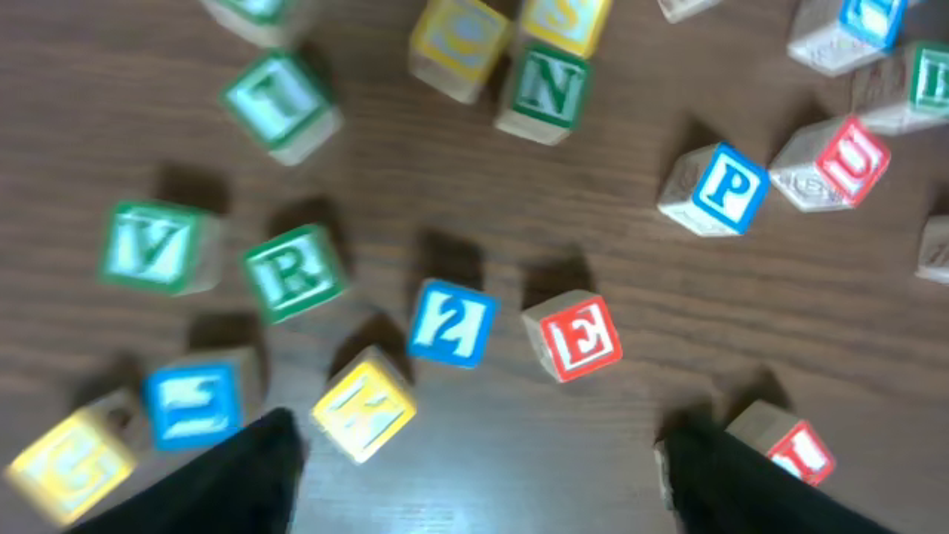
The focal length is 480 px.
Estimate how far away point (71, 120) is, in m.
0.20
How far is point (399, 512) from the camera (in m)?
0.22
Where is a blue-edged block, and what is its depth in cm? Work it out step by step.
Location: (455, 310)
Endpoints: (415, 314), (488, 336)
Apparent span = sqrt((488 - 415)^2 + (336 - 314)^2) = 76 px
Actual span: about 3.0 cm
Distance from the camera = focal length * actual span / apparent span = 480 * 3.0 / 76 = 18.9 cm
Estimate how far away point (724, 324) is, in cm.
24.4
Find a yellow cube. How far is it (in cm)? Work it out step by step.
Location: (74, 466)
Endpoints: (45, 437), (98, 500)
Apparent span = sqrt((98 - 45)^2 + (500 - 437)^2) = 82 px
Actual span: about 3.0 cm
Distance from the camera = focal length * actual span / apparent span = 480 * 3.0 / 82 = 17.6 cm
